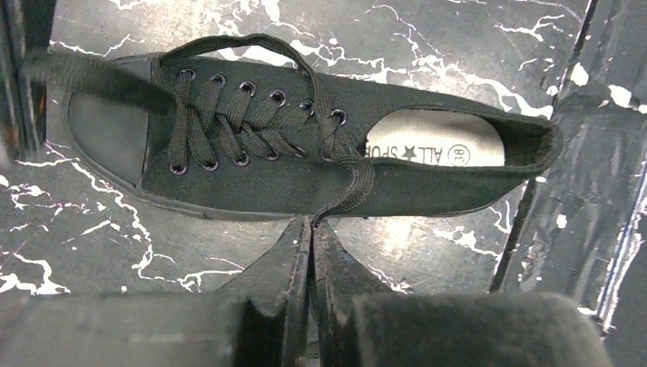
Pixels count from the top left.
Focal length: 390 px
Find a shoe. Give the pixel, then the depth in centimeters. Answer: [303, 166], 20.1 centimeters
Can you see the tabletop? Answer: yes
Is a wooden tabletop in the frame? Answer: no
